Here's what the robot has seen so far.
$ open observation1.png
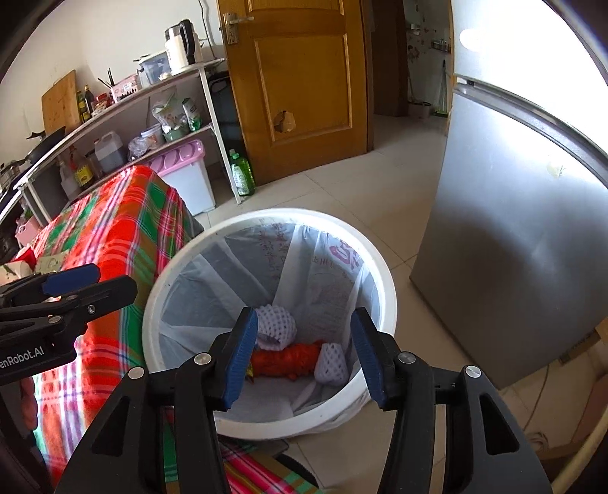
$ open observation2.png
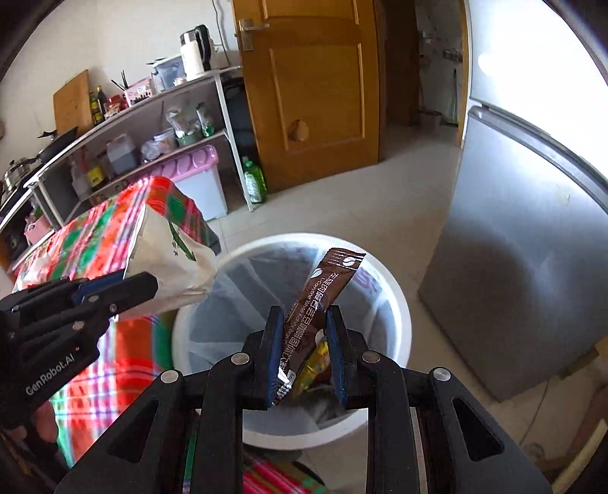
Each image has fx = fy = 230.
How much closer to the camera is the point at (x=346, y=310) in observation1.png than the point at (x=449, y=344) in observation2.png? 0.310 m
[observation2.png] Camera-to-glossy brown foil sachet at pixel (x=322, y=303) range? 0.118 m
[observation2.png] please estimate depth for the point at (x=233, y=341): 0.310 m
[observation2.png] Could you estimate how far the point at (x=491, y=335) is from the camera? 0.410 m
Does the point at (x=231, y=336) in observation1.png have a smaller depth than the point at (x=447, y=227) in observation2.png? yes
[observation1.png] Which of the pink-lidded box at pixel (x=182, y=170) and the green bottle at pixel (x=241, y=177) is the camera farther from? the green bottle
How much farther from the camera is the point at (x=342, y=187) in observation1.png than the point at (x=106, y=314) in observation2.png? 1.079 m
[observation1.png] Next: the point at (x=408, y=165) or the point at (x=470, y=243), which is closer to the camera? the point at (x=470, y=243)
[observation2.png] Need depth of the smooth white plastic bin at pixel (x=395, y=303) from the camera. 0.214 m
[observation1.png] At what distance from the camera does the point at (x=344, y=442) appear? 0.444 m
